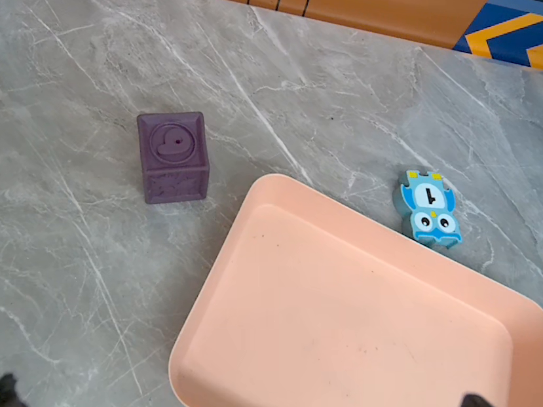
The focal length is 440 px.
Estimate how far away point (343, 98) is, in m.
0.481
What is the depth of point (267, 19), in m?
0.521
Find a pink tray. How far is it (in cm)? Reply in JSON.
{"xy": [343, 333], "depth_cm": 36.3}
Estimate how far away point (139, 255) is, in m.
0.368
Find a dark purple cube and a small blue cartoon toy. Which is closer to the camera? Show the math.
Dark purple cube: at (173, 134), depth ≈ 36.6 cm
Small blue cartoon toy: at (422, 197), depth ≈ 41.5 cm
Comparison: 36.6 < 41.5
Answer: dark purple cube
